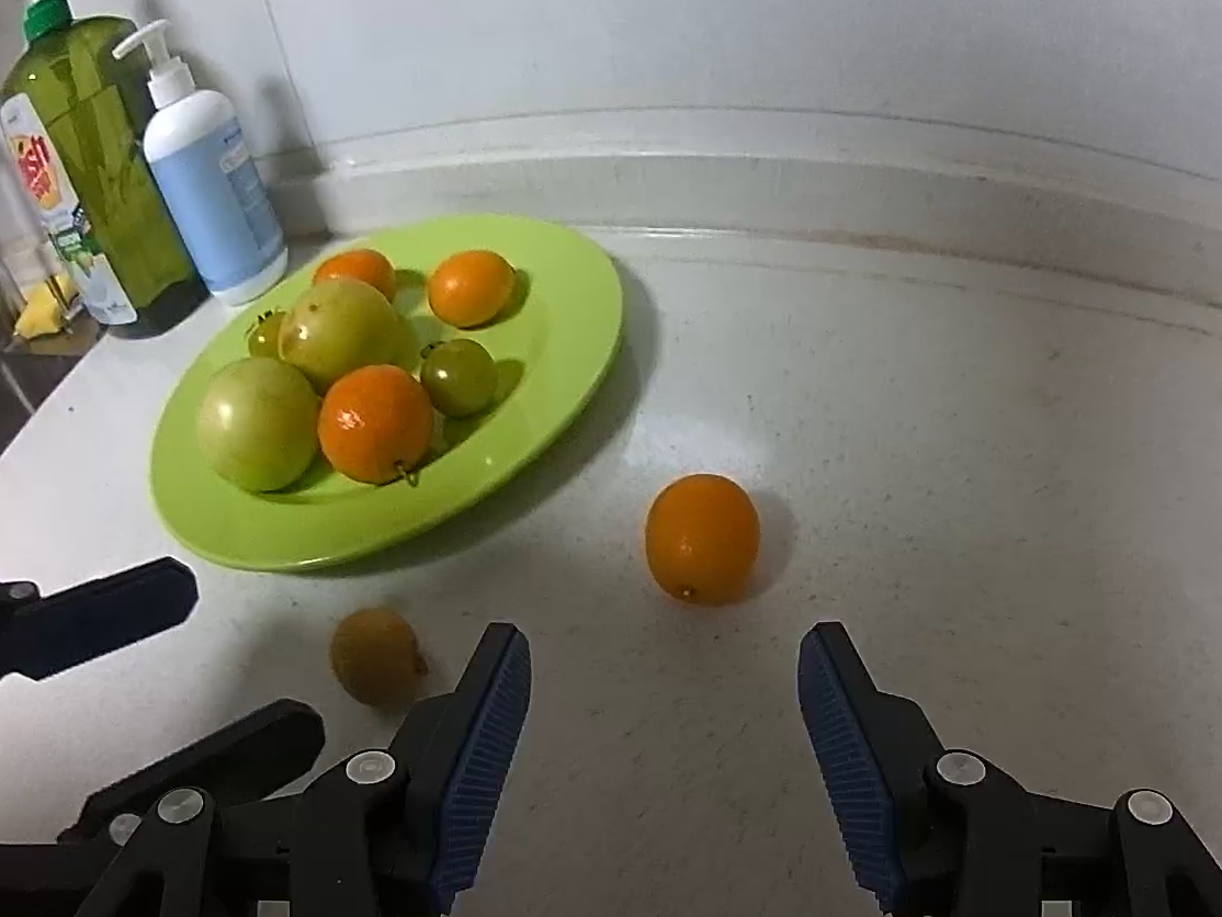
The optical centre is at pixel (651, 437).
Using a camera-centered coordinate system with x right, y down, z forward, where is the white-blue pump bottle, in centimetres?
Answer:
-25.2, -15.1, 29.4
